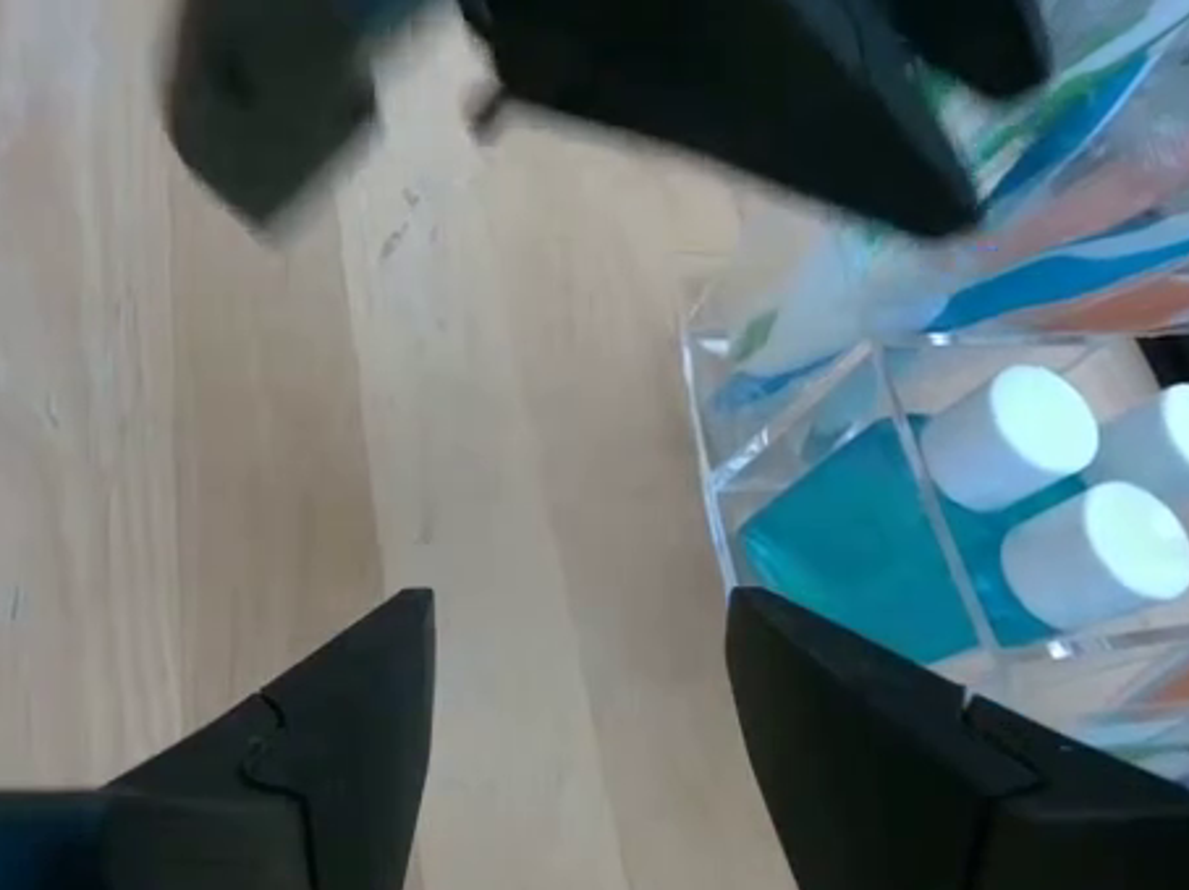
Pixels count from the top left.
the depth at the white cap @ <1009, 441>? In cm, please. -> 15.1 cm
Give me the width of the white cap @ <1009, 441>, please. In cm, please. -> 2.1 cm
